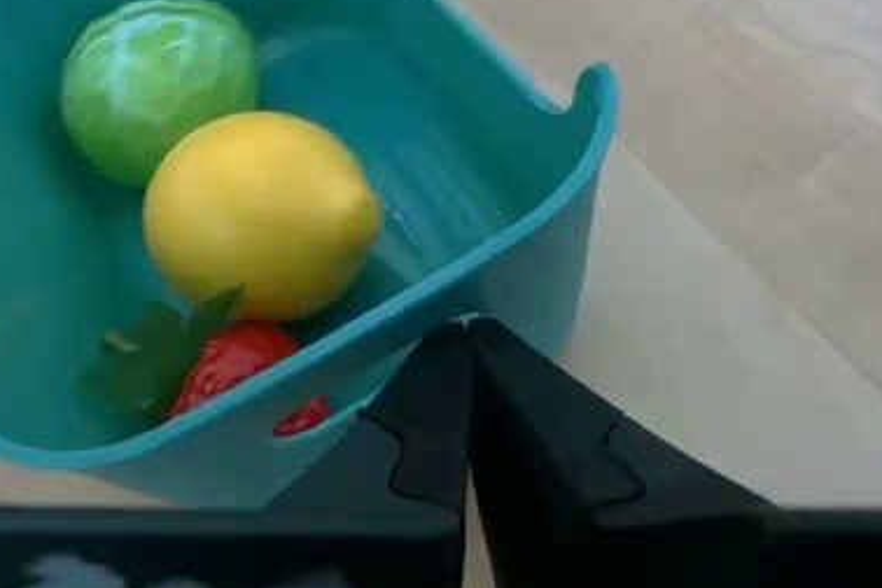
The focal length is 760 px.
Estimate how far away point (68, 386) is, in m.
0.137
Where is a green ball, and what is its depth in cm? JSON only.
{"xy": [157, 82], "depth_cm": 17.2}
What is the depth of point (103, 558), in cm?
3.5
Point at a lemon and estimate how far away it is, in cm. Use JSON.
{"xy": [262, 215], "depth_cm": 14.2}
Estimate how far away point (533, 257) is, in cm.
10.4
